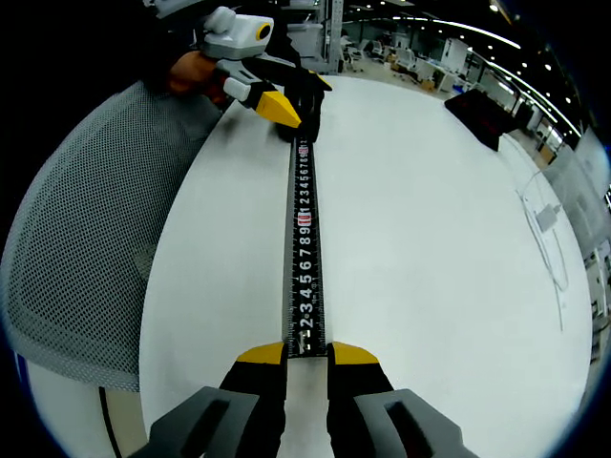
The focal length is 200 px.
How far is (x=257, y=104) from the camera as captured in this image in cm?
16.0

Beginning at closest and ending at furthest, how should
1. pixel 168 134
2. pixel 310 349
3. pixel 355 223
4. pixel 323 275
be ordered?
pixel 310 349
pixel 323 275
pixel 355 223
pixel 168 134

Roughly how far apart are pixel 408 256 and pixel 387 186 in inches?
3.22

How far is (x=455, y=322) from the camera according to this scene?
0.429 ft

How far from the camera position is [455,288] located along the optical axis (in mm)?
145

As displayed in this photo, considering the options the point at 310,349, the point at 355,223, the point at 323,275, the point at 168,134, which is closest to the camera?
the point at 310,349

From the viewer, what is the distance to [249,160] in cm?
21.7

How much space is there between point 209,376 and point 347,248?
149mm

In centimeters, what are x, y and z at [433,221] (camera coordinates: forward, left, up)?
(17.9, -13.1, 2.2)

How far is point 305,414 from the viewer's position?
102 millimetres

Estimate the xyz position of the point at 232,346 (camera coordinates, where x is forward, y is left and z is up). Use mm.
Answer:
(124, 54, -74)

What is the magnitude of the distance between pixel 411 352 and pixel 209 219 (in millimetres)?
209

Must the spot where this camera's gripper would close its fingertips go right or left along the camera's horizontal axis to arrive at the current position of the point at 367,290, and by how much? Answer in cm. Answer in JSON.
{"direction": "right", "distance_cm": 4.2}

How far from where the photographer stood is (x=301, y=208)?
167mm

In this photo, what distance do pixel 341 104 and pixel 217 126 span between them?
0.221 metres

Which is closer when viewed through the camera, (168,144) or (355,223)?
(355,223)

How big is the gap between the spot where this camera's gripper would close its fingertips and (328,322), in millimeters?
16

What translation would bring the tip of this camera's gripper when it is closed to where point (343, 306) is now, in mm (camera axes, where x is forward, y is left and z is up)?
(15, -22, 16)

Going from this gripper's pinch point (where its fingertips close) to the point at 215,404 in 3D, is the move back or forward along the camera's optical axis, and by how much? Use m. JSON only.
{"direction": "back", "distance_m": 0.081}

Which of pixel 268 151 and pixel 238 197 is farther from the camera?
pixel 268 151

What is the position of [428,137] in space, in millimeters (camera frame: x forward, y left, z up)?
(262, -204, 178)

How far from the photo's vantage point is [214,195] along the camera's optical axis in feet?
0.626

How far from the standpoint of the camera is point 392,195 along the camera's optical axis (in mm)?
193

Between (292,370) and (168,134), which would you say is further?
(168,134)

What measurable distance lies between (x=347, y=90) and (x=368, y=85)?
0.098 meters

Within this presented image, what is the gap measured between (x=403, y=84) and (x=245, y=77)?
329.0 centimetres

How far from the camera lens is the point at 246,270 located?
153 mm
